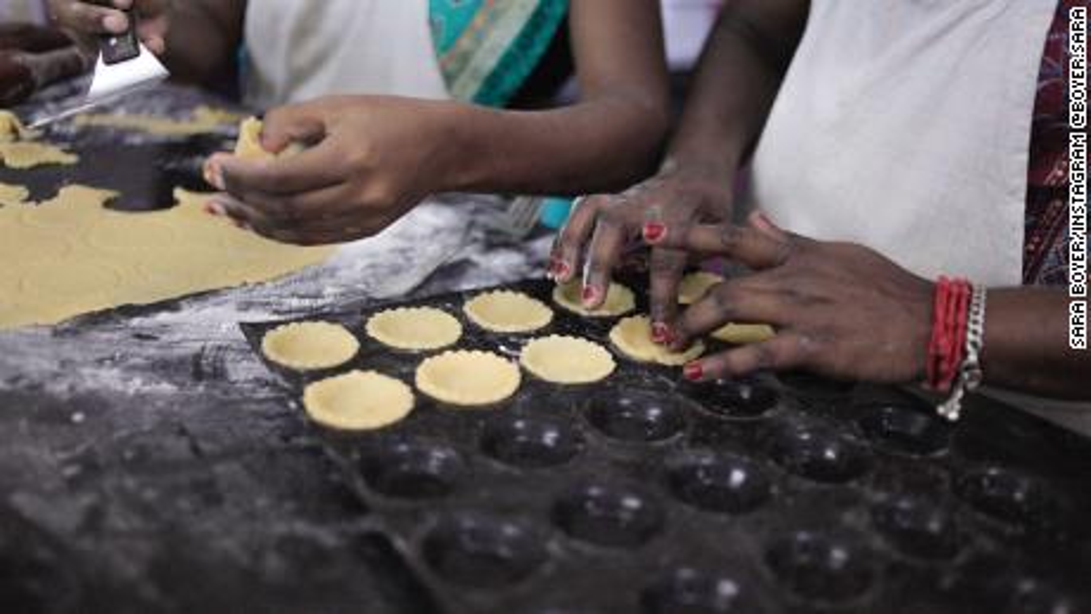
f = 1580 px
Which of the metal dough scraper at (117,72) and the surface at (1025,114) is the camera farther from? metal dough scraper at (117,72)
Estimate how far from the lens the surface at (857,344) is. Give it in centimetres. 95.3
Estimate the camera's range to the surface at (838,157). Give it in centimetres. 112.6
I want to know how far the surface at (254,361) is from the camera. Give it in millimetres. 979
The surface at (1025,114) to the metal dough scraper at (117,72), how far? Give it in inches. 26.1
